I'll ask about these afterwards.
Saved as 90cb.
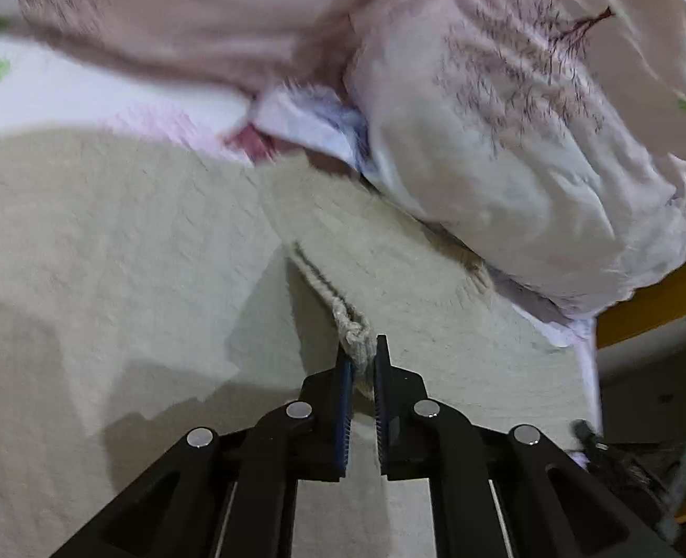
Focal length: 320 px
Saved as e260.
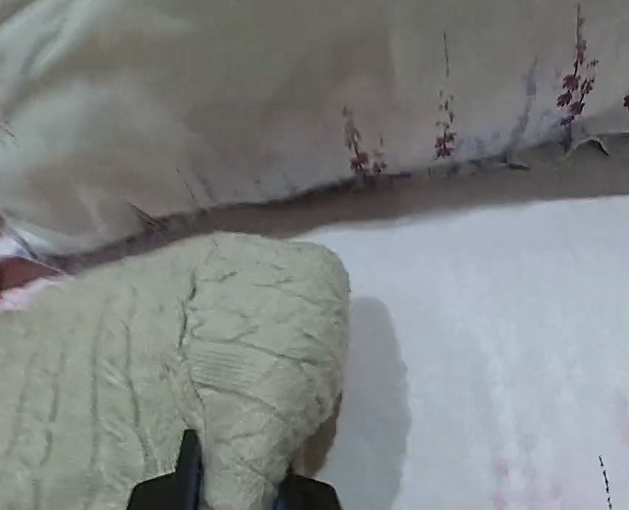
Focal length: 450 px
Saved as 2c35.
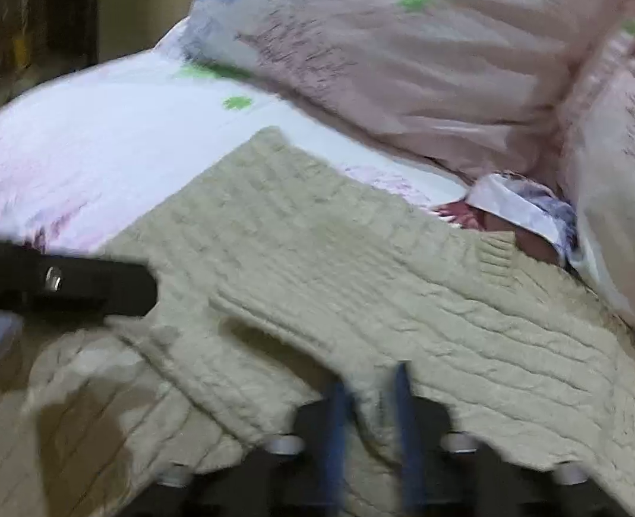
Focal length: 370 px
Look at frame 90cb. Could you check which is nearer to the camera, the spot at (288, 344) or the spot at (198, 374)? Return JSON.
{"value": "spot at (198, 374)"}
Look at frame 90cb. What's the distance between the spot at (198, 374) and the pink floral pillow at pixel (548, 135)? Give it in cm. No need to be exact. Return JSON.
{"value_cm": 22}
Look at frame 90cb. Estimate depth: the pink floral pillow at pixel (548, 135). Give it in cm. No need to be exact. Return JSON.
{"value_cm": 15}
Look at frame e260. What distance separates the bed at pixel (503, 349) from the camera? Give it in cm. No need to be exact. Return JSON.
{"value_cm": 14}
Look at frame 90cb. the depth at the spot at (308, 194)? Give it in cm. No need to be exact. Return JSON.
{"value_cm": 19}
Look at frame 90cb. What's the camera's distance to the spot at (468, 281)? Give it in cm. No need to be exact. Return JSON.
{"value_cm": 26}
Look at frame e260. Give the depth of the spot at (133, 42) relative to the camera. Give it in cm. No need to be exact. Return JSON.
{"value_cm": 14}
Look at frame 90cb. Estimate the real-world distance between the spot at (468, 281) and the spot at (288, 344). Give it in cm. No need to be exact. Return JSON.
{"value_cm": 18}
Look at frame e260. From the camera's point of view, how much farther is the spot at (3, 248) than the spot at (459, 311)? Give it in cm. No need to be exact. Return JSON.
{"value_cm": 8}
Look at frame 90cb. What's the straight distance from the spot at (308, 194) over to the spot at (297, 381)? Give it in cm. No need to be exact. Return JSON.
{"value_cm": 11}
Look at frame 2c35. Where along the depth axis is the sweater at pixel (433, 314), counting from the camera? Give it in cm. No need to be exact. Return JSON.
{"value_cm": 14}
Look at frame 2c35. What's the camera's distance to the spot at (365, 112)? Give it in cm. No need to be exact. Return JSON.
{"value_cm": 25}
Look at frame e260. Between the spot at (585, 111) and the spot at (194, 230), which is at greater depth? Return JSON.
{"value": "spot at (194, 230)"}
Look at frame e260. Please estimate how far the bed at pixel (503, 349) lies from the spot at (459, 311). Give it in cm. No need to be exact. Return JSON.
{"value_cm": 2}
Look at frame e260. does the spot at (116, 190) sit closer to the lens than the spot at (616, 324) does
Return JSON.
{"value": false}
